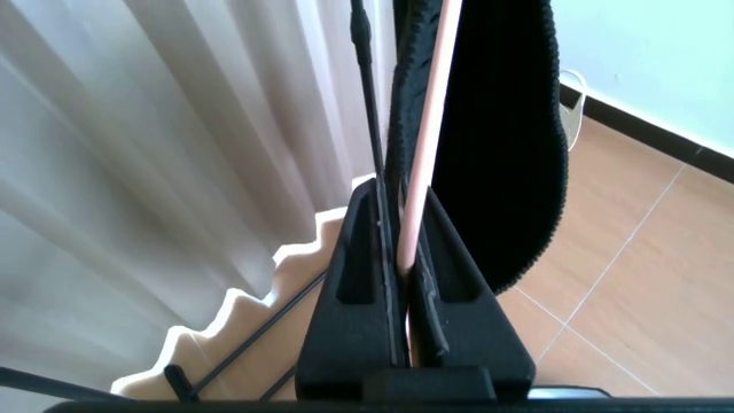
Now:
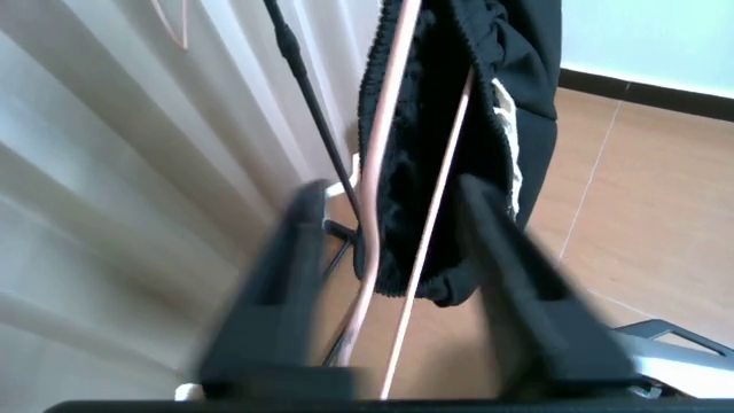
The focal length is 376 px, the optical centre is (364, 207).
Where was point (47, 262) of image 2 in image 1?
[82, 184]
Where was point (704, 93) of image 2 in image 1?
out of view
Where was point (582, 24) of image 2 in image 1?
[666, 74]
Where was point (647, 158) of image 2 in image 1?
[699, 231]
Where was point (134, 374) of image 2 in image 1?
[136, 308]
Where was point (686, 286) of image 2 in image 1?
[706, 375]
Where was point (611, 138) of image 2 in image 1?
[665, 200]
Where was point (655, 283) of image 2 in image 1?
[672, 363]
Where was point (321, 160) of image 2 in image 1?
[362, 148]
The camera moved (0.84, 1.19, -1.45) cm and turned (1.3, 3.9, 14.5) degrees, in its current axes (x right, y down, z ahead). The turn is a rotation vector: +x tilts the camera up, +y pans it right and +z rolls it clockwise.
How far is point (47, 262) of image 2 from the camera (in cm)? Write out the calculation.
Same point in image 1: (82, 184)
Lens distortion: small
Corrected for the turn = (82, 184) rotated by (-1.3, -3.9, -14.5) degrees = (44, 270)
Parallax in y = 270 - 262 = 8 px, too small to triangulate
Depth by eye ≈ 68.2 cm
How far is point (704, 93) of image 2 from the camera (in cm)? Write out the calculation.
Same point in image 1: out of view, so can't triangulate
Depth by eye ≈ 122.3 cm
